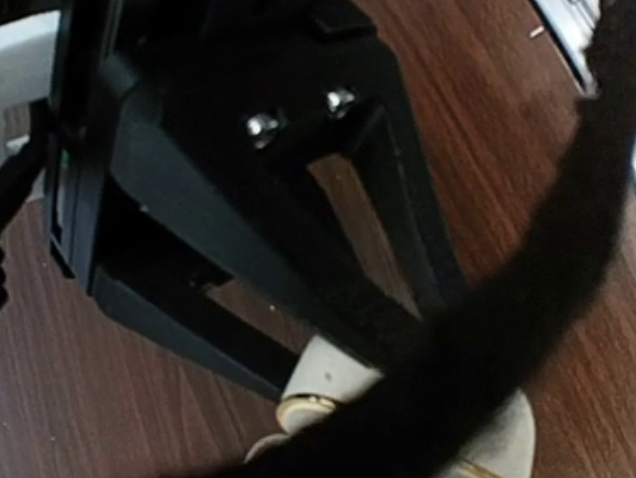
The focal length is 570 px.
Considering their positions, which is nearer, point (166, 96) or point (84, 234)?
point (166, 96)

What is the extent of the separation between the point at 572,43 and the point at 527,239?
0.279ft

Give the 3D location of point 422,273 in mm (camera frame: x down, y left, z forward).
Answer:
(7, -20, 111)

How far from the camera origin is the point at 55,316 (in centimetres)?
42.8

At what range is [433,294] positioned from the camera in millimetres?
109

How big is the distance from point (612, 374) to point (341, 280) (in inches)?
6.42

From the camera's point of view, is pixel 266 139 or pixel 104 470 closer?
pixel 266 139

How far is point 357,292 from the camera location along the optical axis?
0.097 meters

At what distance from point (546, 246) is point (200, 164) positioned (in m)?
0.175

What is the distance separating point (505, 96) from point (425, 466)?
0.181 metres

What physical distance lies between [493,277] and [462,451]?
5.81 inches

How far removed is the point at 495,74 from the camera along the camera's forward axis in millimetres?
236

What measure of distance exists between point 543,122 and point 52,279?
1.255 feet

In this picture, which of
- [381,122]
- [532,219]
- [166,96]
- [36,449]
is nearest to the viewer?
[166,96]

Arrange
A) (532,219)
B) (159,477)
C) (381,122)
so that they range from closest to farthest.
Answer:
1. (381,122)
2. (532,219)
3. (159,477)

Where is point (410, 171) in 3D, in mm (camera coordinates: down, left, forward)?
(-14, -19, 116)

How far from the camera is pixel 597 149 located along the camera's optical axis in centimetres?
21.0

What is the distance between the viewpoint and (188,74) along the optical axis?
0.300 feet

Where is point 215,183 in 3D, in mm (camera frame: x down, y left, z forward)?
(-9, 16, 89)

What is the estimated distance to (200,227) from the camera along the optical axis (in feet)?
0.311

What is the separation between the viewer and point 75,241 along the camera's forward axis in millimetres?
124

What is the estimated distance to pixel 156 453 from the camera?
0.353 m

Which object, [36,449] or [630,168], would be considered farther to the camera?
[36,449]
